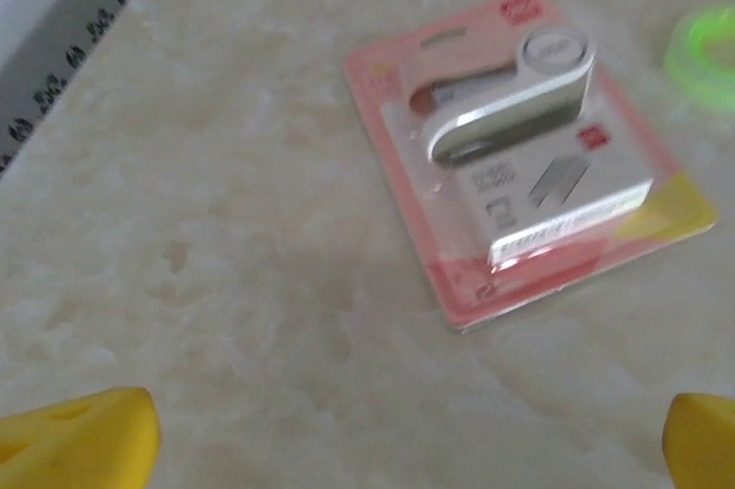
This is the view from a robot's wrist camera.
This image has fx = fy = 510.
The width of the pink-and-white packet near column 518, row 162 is 10 centimeters.
